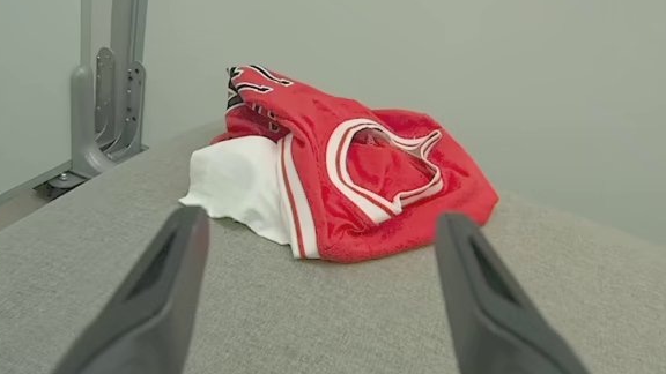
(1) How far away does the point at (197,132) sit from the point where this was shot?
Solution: ~0.537 meters.
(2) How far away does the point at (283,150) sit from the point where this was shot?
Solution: ~0.393 meters.
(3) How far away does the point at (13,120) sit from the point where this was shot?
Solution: ~0.762 meters.
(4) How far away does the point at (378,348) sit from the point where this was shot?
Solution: ~0.304 meters.
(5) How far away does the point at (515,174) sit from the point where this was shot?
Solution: ~0.837 meters.
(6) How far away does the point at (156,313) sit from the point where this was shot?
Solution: ~0.074 meters.
